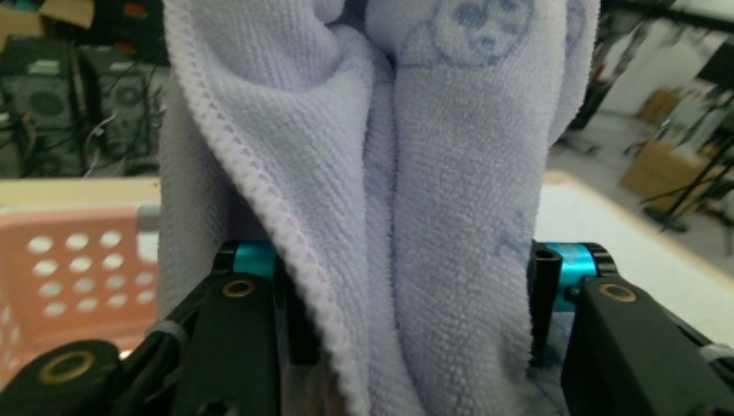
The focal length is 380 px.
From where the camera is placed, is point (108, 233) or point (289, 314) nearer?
point (289, 314)

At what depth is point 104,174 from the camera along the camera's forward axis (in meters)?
1.36

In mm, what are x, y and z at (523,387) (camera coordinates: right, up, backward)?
(31, -35, -73)

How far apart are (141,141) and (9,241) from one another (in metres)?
1.48

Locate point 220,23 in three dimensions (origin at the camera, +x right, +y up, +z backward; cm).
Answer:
(-2.9, 3.7, -7.4)

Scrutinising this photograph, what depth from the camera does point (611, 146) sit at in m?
3.75

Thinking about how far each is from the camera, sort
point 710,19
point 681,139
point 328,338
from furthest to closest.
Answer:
point 681,139 > point 710,19 > point 328,338

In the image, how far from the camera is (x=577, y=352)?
2.81 inches

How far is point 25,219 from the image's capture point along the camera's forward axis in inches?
8.02

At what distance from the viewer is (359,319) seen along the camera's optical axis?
0.07 m

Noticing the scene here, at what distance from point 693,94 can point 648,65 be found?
0.57 meters

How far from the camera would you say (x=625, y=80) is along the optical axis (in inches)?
145.20

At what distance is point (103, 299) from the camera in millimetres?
235

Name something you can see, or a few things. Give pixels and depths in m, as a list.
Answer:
- towel [407, 200]: 0.078 m

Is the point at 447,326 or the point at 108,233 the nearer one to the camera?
the point at 447,326

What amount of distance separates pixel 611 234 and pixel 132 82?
5.103 feet

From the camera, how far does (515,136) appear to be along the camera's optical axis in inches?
2.89

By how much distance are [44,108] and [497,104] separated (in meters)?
1.57
